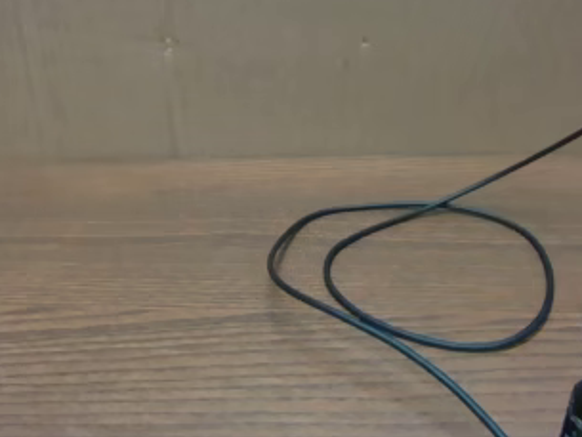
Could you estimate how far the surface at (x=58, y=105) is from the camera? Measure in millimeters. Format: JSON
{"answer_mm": 632}

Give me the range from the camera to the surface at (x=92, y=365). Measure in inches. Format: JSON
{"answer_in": 14.7}

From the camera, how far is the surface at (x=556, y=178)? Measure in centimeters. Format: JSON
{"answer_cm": 56.1}

